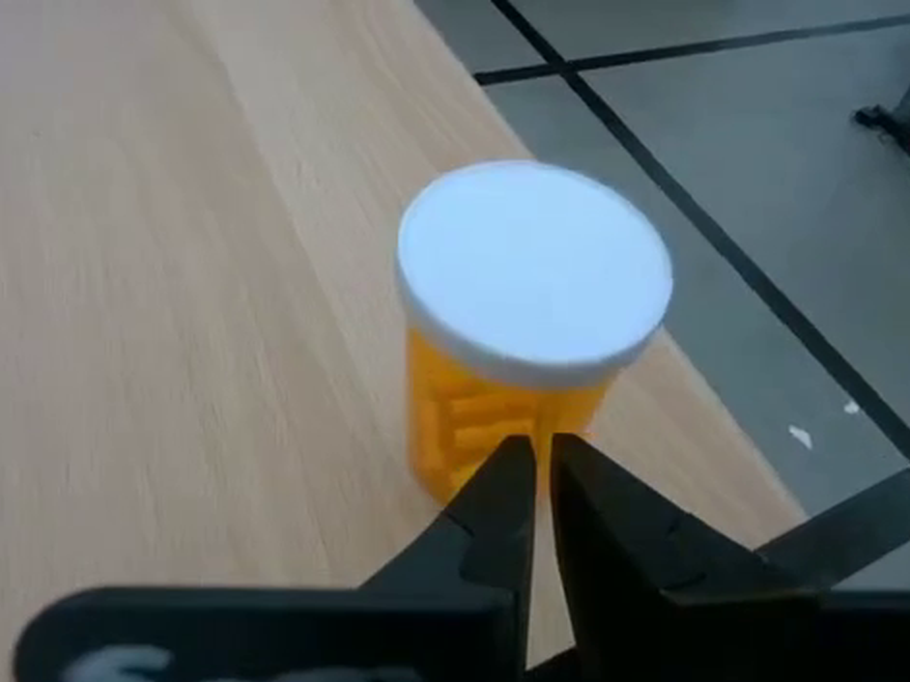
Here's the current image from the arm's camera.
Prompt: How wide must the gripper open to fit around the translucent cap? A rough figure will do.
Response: Something like 0.04 m.

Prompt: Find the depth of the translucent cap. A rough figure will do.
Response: Its depth is about 0.09 m.

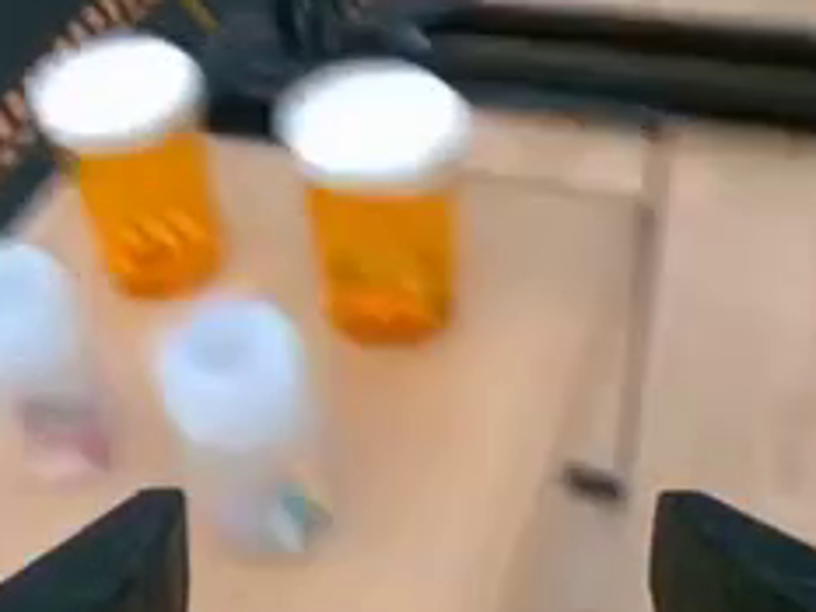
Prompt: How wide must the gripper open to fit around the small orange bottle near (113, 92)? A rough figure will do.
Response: Something like 0.04 m.

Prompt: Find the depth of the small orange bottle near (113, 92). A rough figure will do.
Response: Its depth is about 0.31 m.

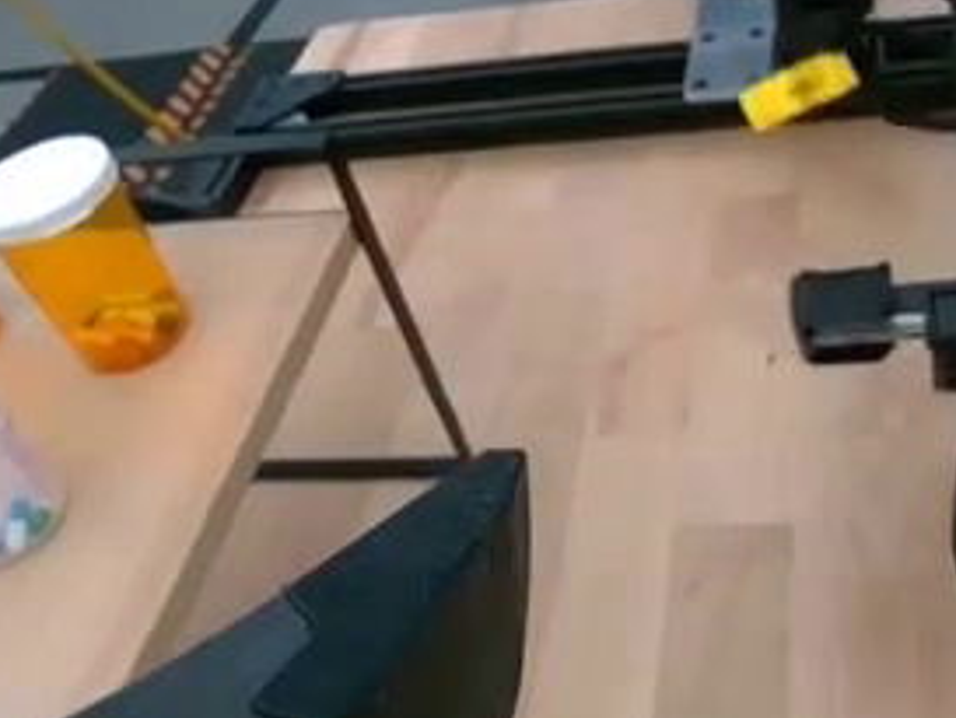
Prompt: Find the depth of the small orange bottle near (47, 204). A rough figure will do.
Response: Its depth is about 0.33 m.

